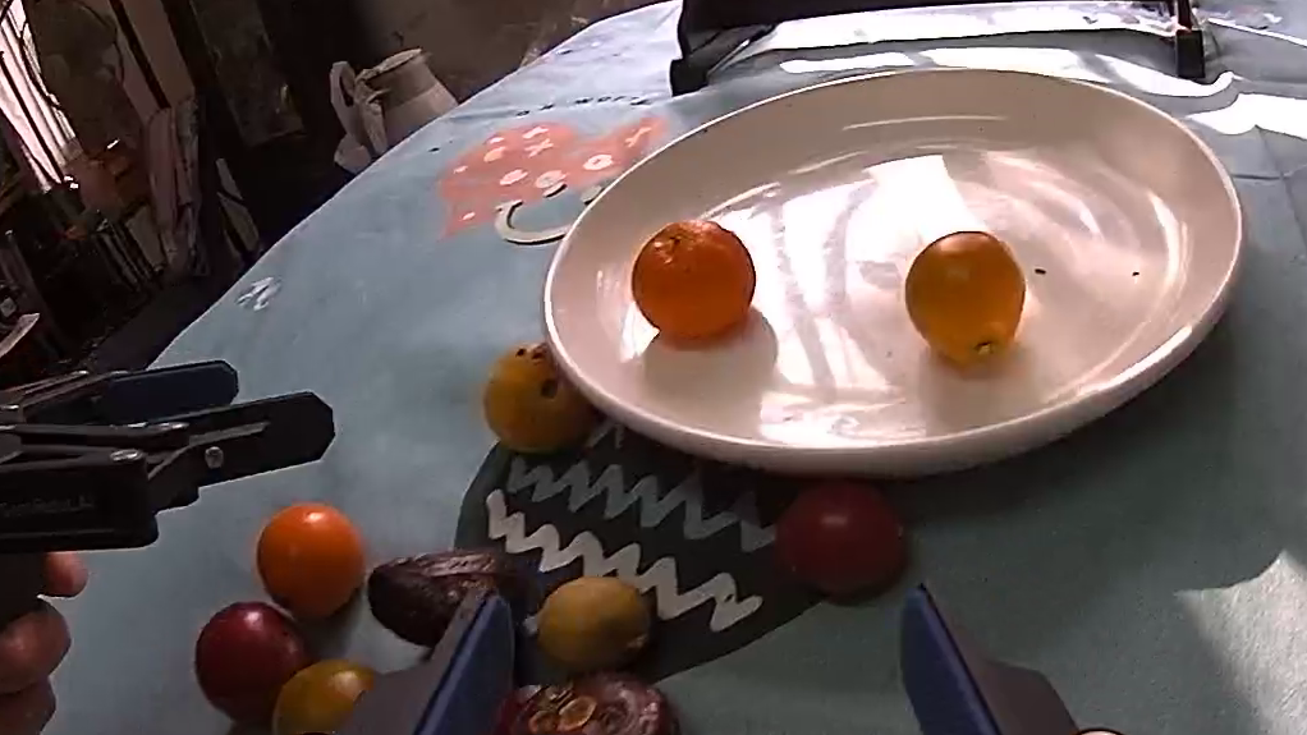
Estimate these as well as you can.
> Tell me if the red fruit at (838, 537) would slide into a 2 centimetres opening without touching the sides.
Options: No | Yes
No
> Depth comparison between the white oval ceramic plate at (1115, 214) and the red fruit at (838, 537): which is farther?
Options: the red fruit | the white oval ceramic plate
the white oval ceramic plate
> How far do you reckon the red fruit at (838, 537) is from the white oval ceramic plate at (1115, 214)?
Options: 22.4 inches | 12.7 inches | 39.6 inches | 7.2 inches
7.2 inches
